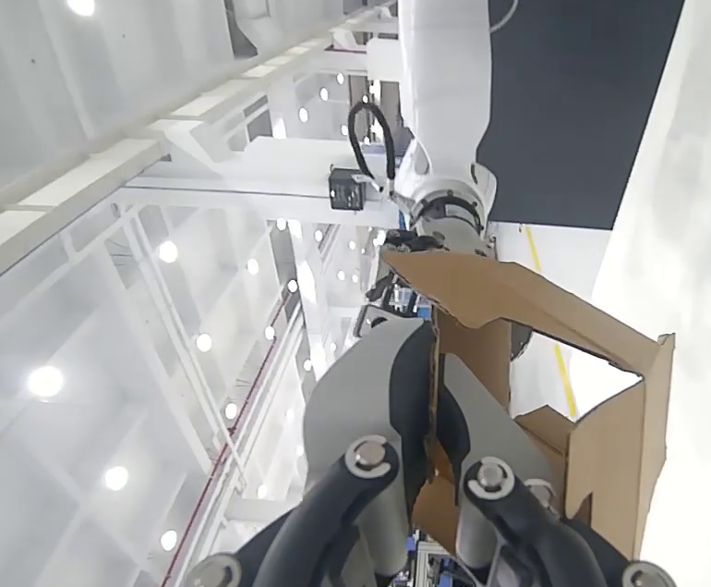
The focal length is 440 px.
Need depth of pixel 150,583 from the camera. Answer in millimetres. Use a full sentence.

From the lens, pixel 150,583 is about 5746 mm away.

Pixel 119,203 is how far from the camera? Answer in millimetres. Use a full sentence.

Pixel 119,203 is at a depth of 5703 mm.

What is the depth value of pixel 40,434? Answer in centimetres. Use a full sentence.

Measured from the camera, pixel 40,434 is 479 cm away.

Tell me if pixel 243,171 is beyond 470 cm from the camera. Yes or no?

Yes

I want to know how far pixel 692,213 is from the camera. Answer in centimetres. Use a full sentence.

The distance between the lens and pixel 692,213 is 41 cm.

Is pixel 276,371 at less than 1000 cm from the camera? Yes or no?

Yes

